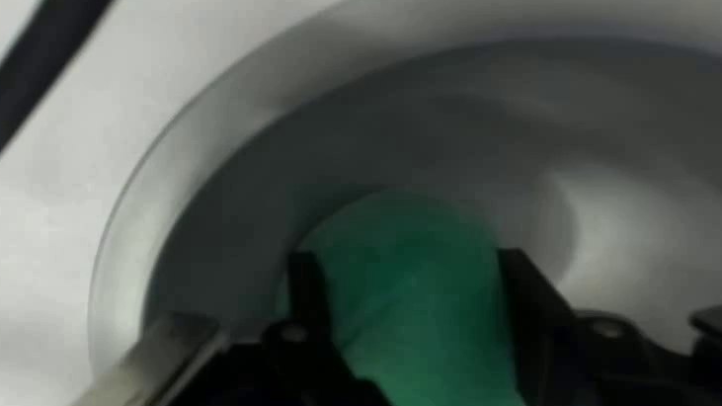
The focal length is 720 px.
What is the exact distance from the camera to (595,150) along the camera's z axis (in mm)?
140

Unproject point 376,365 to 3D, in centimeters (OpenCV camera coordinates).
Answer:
(0.3, 3.0, 13.4)

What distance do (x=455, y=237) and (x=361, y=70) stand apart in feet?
0.135

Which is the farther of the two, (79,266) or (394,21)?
(79,266)

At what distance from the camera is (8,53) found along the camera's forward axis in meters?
0.117

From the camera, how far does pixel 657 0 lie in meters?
0.108

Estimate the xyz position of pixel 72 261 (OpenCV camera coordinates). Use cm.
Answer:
(-5.6, 1.1, 13.6)

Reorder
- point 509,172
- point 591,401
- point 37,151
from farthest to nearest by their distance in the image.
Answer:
point 509,172, point 37,151, point 591,401

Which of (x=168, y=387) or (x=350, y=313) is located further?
(x=350, y=313)

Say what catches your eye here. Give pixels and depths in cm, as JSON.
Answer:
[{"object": "sink", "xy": [542, 1], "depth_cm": 10.9}]

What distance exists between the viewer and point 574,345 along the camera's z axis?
0.393 feet

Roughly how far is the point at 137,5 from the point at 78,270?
5.5 centimetres

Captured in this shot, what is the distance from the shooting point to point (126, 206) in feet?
0.414

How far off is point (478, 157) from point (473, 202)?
0.033ft

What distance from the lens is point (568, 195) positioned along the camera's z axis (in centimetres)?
14.8

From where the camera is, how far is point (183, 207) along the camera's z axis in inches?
4.98

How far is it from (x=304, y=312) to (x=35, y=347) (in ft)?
0.203

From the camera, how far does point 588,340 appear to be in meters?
0.121
